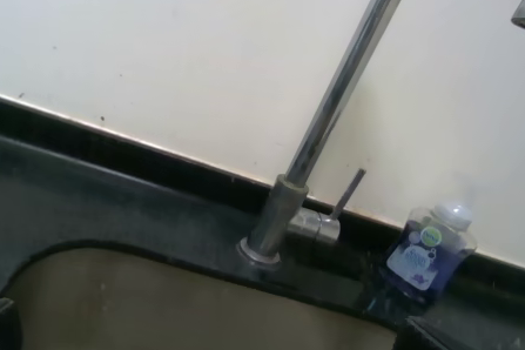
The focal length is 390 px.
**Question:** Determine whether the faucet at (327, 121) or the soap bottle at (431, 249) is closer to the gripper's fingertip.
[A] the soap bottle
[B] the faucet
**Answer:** [B] the faucet

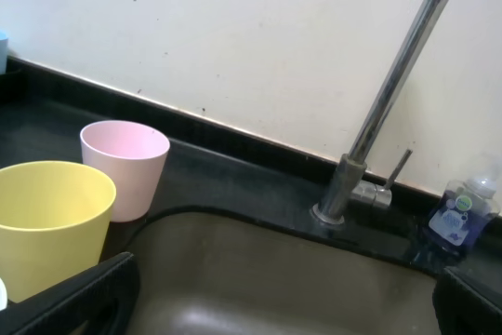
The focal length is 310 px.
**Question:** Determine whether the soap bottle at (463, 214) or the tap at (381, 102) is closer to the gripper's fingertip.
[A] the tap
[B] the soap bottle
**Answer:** [A] the tap

